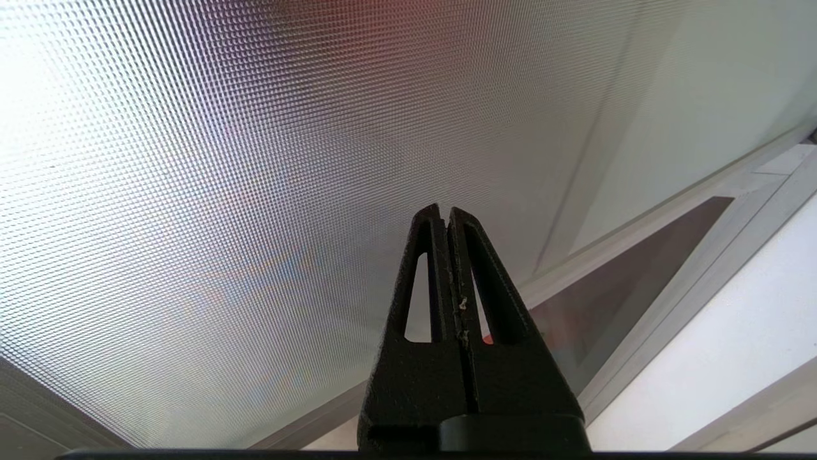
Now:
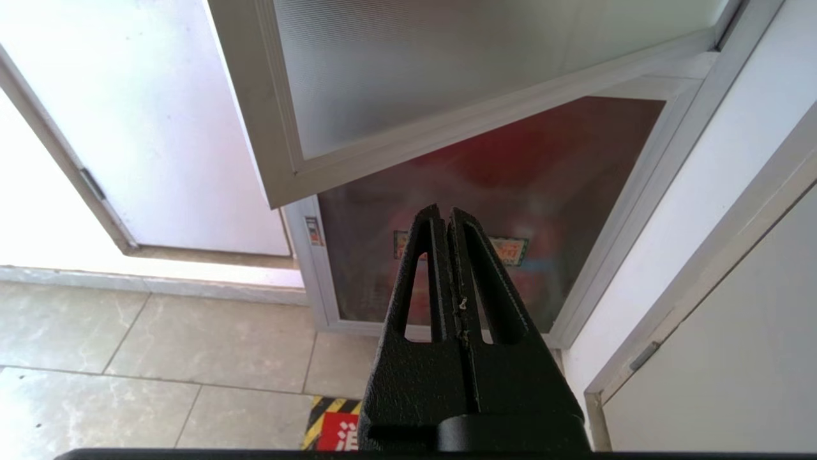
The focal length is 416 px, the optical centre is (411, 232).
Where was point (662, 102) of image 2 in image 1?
[730, 199]
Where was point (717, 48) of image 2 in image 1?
[813, 140]
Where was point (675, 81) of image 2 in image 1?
[751, 177]
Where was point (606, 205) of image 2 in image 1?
[642, 302]
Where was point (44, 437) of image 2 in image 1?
out of view
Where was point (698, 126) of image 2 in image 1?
[772, 227]
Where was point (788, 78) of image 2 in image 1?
out of view
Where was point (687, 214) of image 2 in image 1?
[752, 332]
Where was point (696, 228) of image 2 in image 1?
[768, 356]
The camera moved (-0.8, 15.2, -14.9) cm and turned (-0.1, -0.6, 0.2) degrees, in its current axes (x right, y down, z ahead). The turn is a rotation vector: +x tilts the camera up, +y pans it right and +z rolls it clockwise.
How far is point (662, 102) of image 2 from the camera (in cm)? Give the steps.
Same point in image 1: (730, 199)
Lens distortion: small
Without the rotation = (730, 199) rotated by (0.1, 0.6, -0.2) degrees = (737, 197)
Disparity in y = 197 - 102 = 95 px
Pixels from centre = 197 - 232 = -35 px
Depth = (focal length × move down - pixels from centre × move ahead) / disparity = (416 × 15.2 - (-35) × (-14.9)) / 95 = (6323.2 - 521.5) / 95 = 5801.7 / 95 = 61.1 cm
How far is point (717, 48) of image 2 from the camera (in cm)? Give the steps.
Same point in image 1: (813, 140)
Lens distortion: small
Without the rotation = (813, 140) rotated by (0.1, 0.6, -0.2) degrees = (821, 137)
Disparity in x = 821 - 717 = 104 px
Pixels from centre = 821 - 411 = 410 px
Depth = (focal length × move right - pixels from centre × move ahead) / disparity = (416 × (-0.8) - 410 × (-14.9)) / 104 = (-332.8 - (-6109)) / 104 = 5776.2 / 104 = 55.5 cm
